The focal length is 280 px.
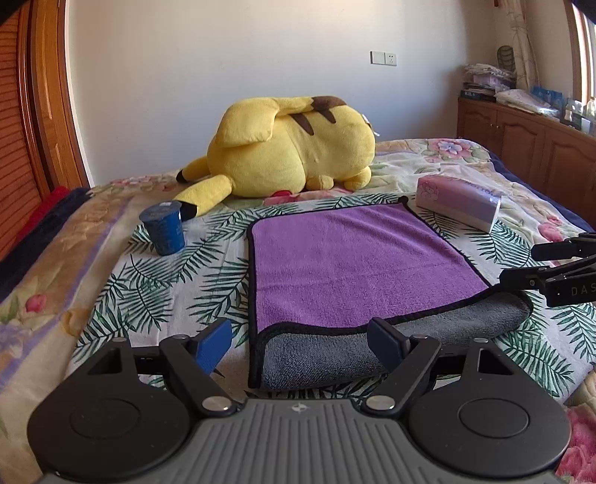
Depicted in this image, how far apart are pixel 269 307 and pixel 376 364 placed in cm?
12.2

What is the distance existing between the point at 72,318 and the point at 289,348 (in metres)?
0.326

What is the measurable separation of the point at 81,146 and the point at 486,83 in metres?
2.545

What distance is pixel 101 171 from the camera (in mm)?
1384

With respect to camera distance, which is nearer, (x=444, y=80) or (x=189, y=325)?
(x=189, y=325)

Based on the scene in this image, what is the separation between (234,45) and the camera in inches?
45.44

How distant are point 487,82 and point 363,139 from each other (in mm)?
1433

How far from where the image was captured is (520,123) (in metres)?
1.002

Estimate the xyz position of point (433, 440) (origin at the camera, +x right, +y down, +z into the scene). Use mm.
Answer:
(28, 38, 44)

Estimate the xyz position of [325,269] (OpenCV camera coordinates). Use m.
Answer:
(0.030, 0.014, 0.333)

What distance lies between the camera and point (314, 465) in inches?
1.62

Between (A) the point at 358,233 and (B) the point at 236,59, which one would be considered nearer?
(A) the point at 358,233

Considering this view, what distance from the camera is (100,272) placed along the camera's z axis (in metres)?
0.370

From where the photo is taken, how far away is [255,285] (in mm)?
311

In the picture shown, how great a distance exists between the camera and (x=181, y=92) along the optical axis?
125.0 cm

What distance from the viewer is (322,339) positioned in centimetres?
22.7

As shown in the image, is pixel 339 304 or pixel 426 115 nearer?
pixel 339 304

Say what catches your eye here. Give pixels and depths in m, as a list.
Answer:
- blue cup (164, 231): 0.363 m
- bed (156, 283): 0.333 m
- yellow plush toy (294, 145): 0.558 m
- tissue pack (458, 201): 0.413 m
- towel (350, 260): 0.344 m
